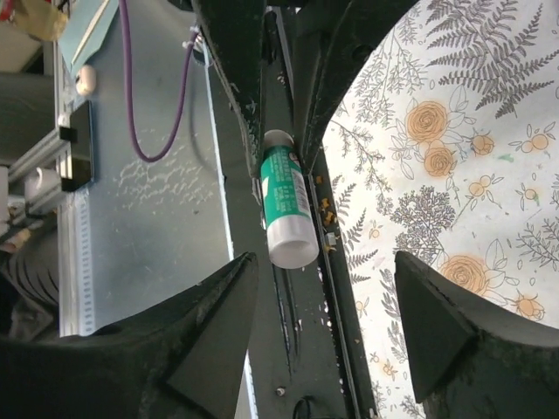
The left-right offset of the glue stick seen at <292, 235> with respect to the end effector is 1.3 cm to the left.
